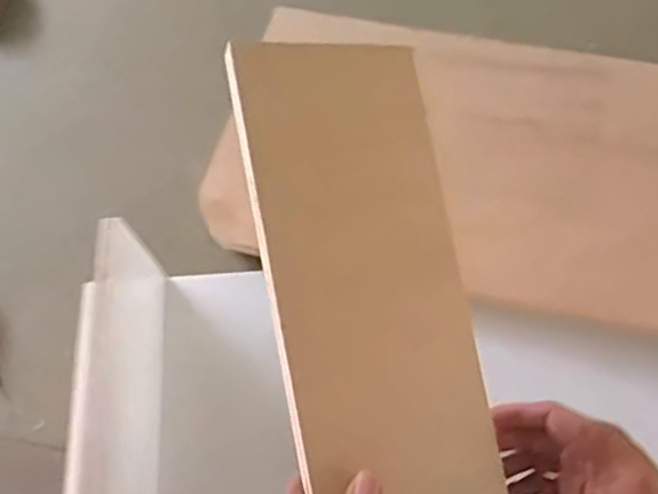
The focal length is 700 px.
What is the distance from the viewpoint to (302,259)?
0.423 metres

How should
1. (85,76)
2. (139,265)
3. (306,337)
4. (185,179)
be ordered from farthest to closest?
(85,76)
(185,179)
(139,265)
(306,337)

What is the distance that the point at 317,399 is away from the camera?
407mm

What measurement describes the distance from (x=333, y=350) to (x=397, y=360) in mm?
42

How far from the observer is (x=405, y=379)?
426 millimetres

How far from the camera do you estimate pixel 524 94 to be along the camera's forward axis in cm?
75.6

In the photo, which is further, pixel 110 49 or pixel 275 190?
pixel 110 49

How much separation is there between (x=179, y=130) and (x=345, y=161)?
0.520 meters

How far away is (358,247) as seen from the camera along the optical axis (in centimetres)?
43.3

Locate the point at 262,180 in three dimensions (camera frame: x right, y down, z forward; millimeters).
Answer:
(-37, -37, 423)

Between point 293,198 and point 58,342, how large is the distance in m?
0.445

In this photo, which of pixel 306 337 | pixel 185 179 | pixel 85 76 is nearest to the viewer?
pixel 306 337

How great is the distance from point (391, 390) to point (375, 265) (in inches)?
3.07

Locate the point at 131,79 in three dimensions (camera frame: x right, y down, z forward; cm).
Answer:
(-25.6, -21.4, 99.0)

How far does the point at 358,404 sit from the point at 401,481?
5.4cm

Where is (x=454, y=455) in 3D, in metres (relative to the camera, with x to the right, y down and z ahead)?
(0.079, 0.131, 0.419)

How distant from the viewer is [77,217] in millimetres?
855

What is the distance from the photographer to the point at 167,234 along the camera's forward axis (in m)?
0.787

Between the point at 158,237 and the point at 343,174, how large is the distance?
0.403 meters

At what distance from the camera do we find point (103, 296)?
61.8cm

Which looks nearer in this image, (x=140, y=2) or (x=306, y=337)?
(x=306, y=337)

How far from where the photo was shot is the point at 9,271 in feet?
2.639

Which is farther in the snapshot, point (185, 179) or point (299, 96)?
point (185, 179)
